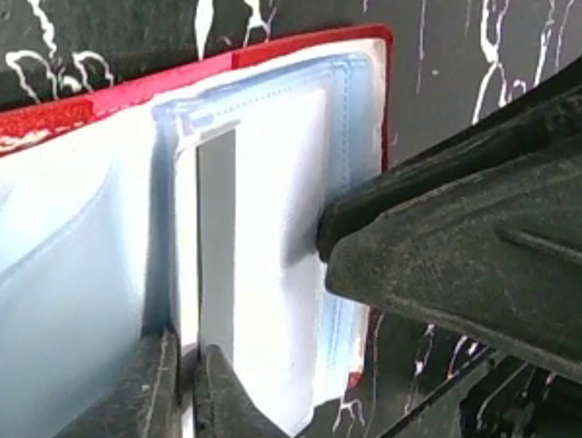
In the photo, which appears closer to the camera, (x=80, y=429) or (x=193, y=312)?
(x=80, y=429)

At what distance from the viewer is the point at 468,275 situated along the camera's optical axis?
0.161m

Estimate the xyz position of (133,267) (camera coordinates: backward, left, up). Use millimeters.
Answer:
(-136, 29, -9)

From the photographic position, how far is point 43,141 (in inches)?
4.60

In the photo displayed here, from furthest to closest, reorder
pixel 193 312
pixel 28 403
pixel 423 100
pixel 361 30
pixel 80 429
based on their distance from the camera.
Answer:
pixel 423 100 → pixel 361 30 → pixel 193 312 → pixel 28 403 → pixel 80 429

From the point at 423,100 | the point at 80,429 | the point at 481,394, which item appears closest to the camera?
the point at 80,429

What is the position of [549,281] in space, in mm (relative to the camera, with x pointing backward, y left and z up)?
(-161, -52, -13)

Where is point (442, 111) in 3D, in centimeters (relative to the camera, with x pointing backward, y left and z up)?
(-24.8, -4.6, 3.3)

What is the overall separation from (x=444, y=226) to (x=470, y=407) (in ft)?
0.762

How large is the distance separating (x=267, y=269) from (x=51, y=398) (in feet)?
0.191

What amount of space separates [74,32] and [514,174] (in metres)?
0.086

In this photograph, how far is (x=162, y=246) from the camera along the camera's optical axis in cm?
14.1

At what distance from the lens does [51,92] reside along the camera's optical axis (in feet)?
0.399

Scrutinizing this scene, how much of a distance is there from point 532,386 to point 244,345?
298 mm

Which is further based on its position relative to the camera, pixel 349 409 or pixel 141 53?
pixel 349 409

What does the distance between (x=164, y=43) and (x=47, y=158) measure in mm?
36

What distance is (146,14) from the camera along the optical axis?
0.134 m

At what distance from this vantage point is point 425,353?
0.984 feet

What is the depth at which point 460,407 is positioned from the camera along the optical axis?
0.362m

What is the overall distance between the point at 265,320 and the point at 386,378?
0.380 ft

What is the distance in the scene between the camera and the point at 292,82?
0.163 meters

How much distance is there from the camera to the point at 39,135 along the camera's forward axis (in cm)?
11.6

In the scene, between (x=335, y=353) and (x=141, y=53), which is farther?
(x=335, y=353)
